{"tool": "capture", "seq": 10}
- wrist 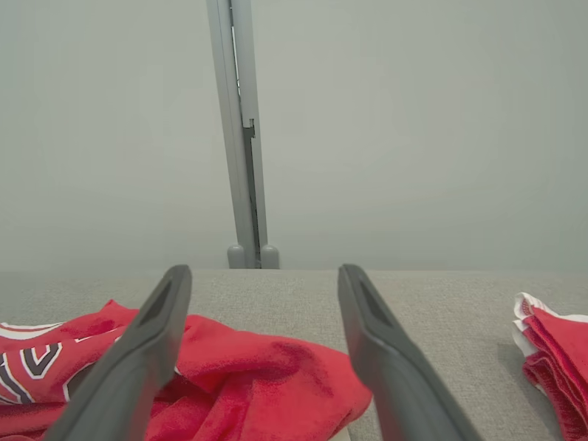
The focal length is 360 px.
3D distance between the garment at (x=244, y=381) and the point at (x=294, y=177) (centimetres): 55
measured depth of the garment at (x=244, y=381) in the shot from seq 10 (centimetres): 21
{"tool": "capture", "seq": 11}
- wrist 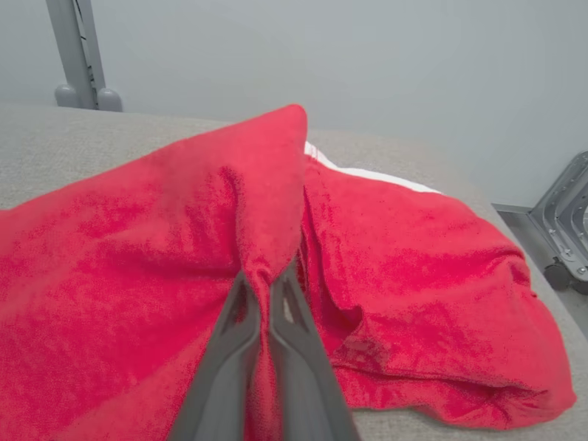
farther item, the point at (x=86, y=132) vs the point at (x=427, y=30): point at (x=427, y=30)
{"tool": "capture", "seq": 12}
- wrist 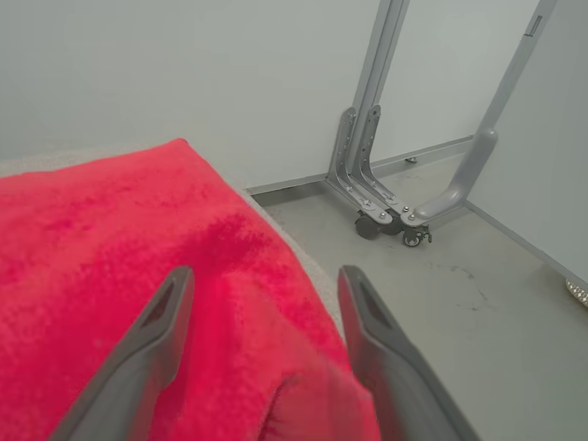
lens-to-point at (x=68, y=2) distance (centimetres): 46
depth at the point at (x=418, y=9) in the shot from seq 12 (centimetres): 79
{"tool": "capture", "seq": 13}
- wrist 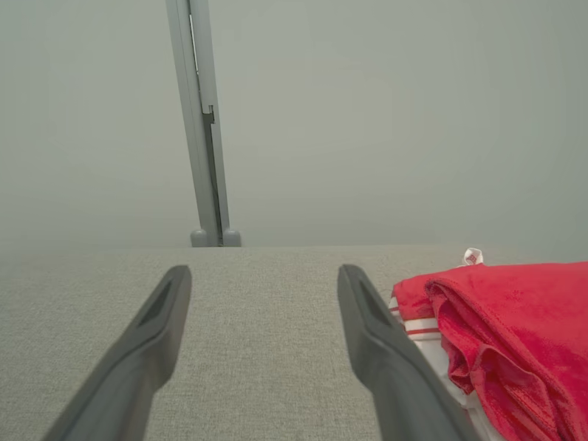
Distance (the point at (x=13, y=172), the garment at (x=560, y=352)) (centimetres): 96
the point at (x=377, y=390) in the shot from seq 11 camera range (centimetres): 18
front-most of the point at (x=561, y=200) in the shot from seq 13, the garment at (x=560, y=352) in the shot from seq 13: garment at (x=560, y=352) in the shot from seq 13
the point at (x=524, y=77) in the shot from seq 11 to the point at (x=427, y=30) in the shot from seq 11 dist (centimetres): 21
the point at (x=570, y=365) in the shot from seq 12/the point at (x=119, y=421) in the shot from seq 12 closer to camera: point at (x=119, y=421) in the shot from seq 12
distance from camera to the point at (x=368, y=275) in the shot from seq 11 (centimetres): 19
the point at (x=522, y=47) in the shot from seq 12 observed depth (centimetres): 70
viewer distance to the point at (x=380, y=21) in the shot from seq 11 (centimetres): 61
